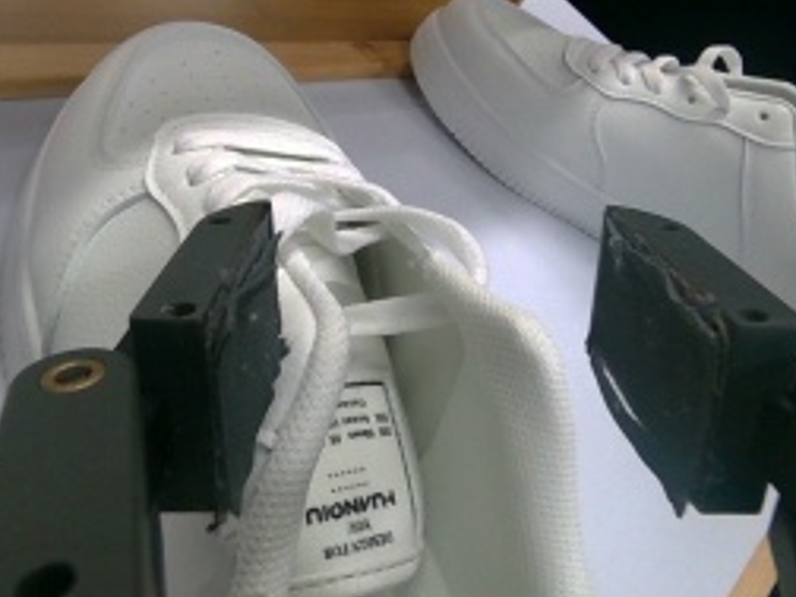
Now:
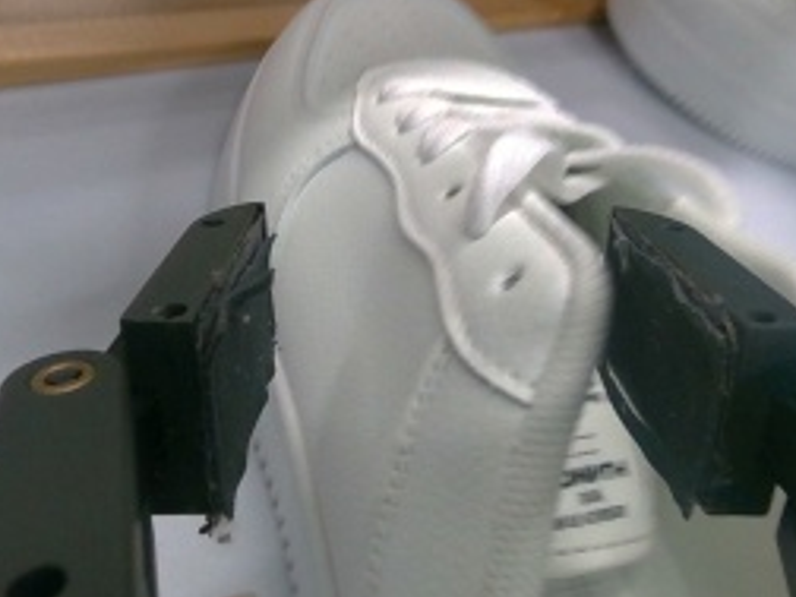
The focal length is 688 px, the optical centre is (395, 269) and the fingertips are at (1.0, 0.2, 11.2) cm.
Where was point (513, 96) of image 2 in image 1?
[303, 152]
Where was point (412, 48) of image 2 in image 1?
[213, 101]
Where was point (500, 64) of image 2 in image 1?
[298, 119]
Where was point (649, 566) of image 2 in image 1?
[417, 588]
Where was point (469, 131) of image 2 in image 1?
[253, 186]
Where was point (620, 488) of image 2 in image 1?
[390, 516]
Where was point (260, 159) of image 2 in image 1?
[55, 205]
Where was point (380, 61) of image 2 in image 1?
[180, 112]
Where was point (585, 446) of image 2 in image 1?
[357, 479]
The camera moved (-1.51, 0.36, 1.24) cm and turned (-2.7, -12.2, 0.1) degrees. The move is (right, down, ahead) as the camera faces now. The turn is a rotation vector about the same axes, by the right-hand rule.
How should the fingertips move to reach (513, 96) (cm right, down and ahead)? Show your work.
In image 1: (303, 152)
Lens distortion: small
Without the rotation = (303, 152) rotated by (2.7, 12.2, -0.1) degrees = (450, 119)
Parallax in x = 450 − 513 = -63 px
Pixels from centre = 450 − 395 = 55 px
Depth = (focal length × move right − pixels from centre × move ahead) ÷ parallax = (688 × (-1.51) − 55 × 1.24) ÷ (-63) = (-1038.88 − 68.2) ÷ (-63) = -1107.08 ÷ (-63) = 17.6 cm
Right of the camera = (x − centre x) × depth ÷ focal length = (513 − 395) × 17.6 ÷ 688 = 3.0 cm
Down from the camera = (y − centre y) × depth ÷ focal length = (96 − 269) × 17.6 ÷ 688 = -4.4 cm
Offset = (right, down, depth) − fingertips = (3.0, -4.4, 17.6) − (1.0, 0.2, 11.2) = (2.0, -4.6, 6.4) cm
Between the fingers? no
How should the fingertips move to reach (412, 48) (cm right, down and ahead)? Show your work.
In image 1: (213, 101)
Lens distortion: small
Without the rotation = (213, 101) rotated by (2.7, 12.2, -0.1) degrees = (362, 72)
Parallax in x = 362 − 412 = -50 px
Pixels from centre = 362 − 395 = -33 px
Depth = (focal length × move right − pixels from centre × move ahead) ÷ parallax = (688 × (-1.51) − (-33) × 1.24) ÷ (-50) = (-1038.88 − (-40.92)) ÷ (-50) = -997.96 ÷ (-50) = 20.0 cm
Right of the camera = (x − centre x) × depth ÷ focal length = (412 − 395) × 20.0 ÷ 688 = 0.5 cm
Down from the camera = (y − centre y) × depth ÷ focal length = (48 − 269) × 20.0 ÷ 688 = -6.4 cm
Offset = (right, down, depth) − fingertips = (0.5, -6.4, 20.0) − (1.0, 0.2, 11.2) = (-0.5, -6.6, 8.8) cm
Between the fingers? no
